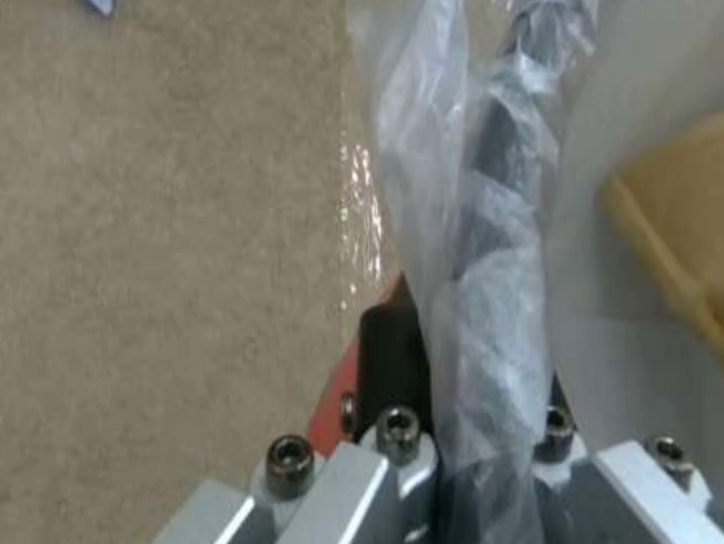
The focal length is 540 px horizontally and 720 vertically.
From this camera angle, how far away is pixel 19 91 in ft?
1.689

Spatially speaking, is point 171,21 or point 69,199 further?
point 171,21

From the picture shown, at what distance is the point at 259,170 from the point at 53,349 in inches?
8.53

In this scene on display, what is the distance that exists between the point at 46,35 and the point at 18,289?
0.208 m

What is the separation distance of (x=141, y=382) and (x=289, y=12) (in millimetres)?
361

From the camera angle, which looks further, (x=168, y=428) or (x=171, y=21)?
(x=171, y=21)

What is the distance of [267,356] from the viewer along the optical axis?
0.480 metres

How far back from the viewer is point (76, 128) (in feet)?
1.688

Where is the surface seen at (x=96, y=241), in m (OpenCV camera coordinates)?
(-0.227, -0.019, 0.479)

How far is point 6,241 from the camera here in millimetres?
461

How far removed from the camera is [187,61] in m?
0.575

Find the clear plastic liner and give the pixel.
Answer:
(478, 231)

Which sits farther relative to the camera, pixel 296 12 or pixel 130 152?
pixel 296 12

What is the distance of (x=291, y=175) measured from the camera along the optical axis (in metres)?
0.556

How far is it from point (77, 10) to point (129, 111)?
0.347 ft

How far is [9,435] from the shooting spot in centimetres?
40.8

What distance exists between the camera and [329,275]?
0.525 meters

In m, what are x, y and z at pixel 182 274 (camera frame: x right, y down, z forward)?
(-0.157, 0.002, 0.488)
